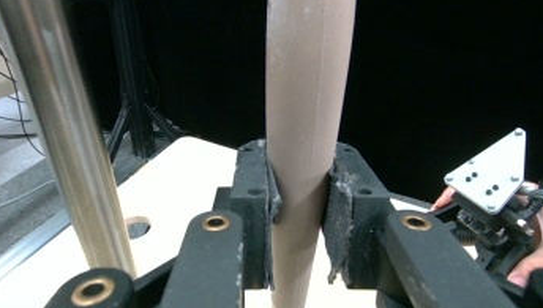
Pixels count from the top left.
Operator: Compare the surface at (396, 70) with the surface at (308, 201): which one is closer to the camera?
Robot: the surface at (308, 201)
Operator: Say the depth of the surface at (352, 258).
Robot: 0.082 m
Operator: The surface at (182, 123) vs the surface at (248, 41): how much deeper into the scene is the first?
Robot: 0.340 m
